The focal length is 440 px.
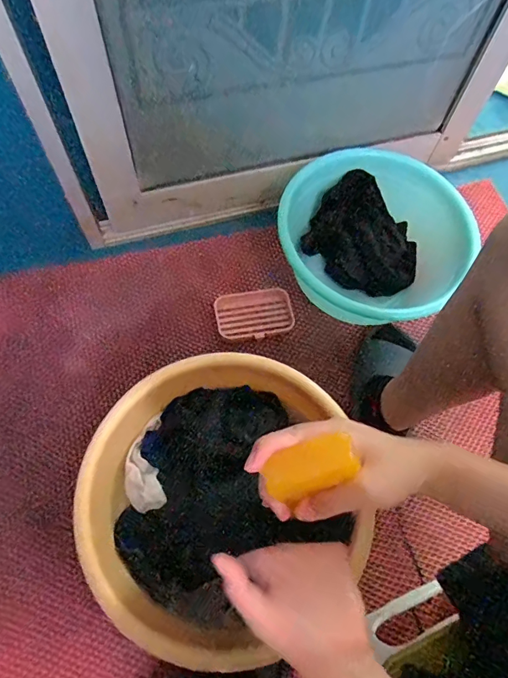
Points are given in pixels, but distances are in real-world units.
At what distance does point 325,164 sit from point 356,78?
5.40 inches

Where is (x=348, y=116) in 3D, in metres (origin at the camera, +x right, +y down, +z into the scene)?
(0.171, -0.401, 0.800)

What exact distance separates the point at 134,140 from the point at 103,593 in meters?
0.60

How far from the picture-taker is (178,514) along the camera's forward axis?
1.943ft

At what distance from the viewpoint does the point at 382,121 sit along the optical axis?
81.0 cm

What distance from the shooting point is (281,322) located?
2.530ft

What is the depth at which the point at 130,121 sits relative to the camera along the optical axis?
24.87 inches

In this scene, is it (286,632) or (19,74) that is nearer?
(286,632)

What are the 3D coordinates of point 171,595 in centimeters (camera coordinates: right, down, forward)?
(-10.2, 31.7, 54.3)

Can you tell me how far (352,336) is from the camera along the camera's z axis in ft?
2.50

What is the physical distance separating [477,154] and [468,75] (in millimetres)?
208

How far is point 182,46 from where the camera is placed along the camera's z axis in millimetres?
567

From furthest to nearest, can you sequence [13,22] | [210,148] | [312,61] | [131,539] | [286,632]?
[210,148] > [312,61] > [131,539] > [13,22] > [286,632]

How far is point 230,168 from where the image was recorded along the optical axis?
0.78 metres

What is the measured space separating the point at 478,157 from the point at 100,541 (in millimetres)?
998

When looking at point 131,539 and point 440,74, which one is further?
point 440,74

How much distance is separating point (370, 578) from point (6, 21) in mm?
827

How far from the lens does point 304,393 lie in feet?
2.02

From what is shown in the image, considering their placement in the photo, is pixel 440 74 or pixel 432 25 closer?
pixel 432 25

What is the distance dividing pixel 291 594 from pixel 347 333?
523 mm

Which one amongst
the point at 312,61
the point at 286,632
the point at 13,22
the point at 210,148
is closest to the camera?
the point at 286,632

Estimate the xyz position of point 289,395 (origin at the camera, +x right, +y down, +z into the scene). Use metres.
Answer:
(0.051, 0.081, 0.633)

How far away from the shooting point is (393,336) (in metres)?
0.74
